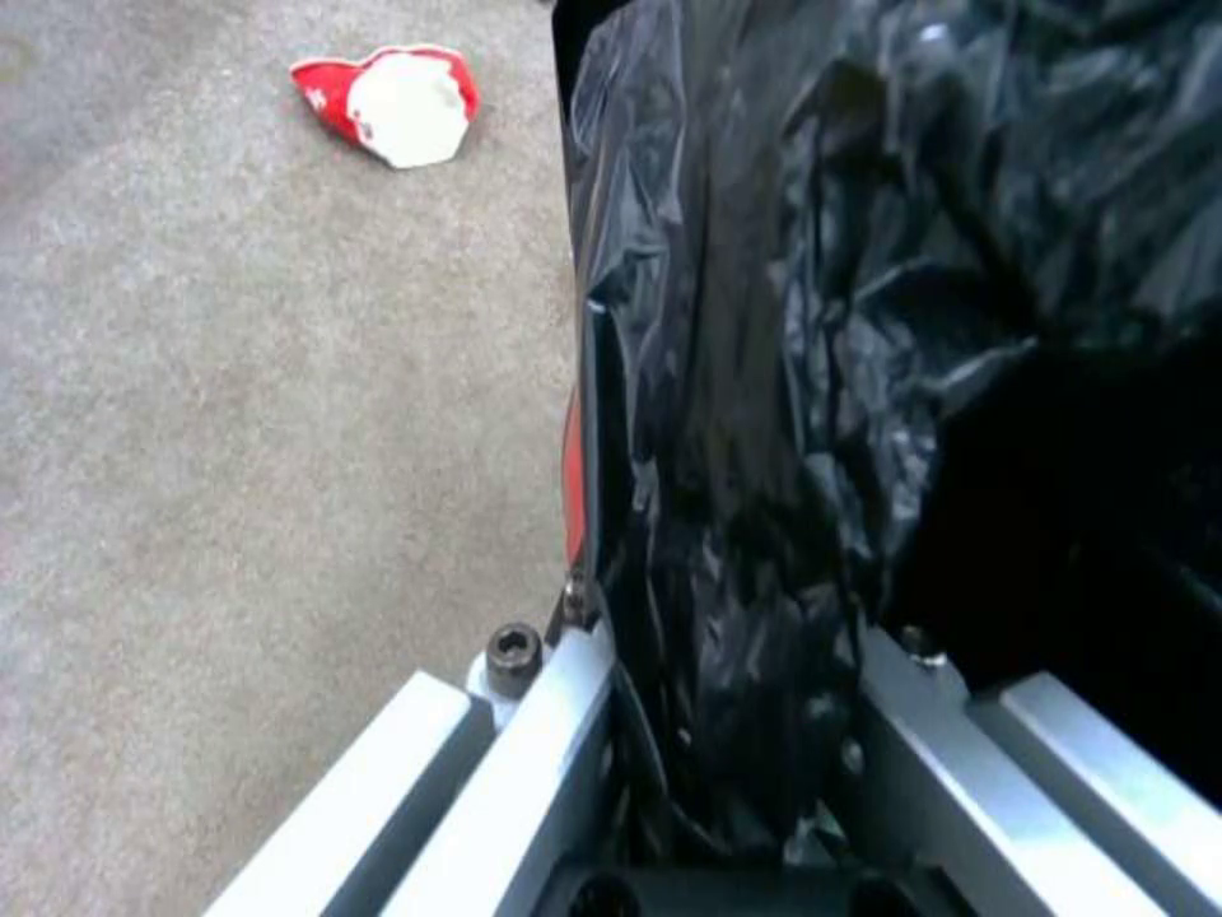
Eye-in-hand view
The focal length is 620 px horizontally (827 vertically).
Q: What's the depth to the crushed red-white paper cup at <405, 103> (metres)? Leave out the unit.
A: 0.562
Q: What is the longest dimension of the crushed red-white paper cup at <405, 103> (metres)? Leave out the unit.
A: 0.145
